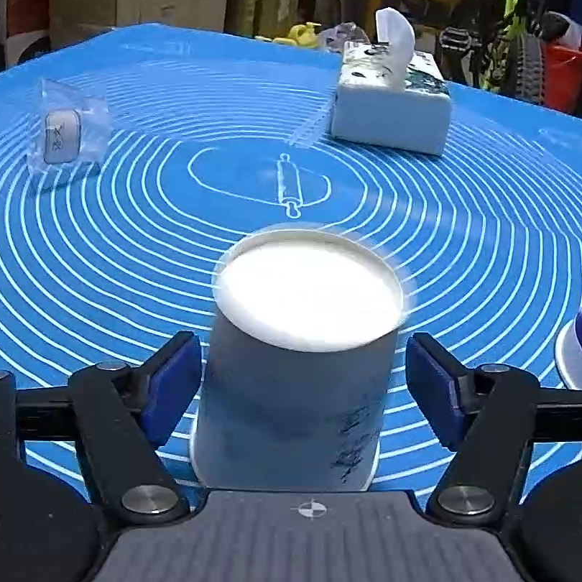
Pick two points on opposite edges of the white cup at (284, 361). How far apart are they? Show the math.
True size ≈ 4.7 cm
Edge pixels: (208, 350), (389, 377)
Apparent size = √((389 − 208)² + (377 − 350)²) = 183 px
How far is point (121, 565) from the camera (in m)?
0.045
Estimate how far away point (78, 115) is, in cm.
30.7
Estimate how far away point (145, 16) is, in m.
1.067
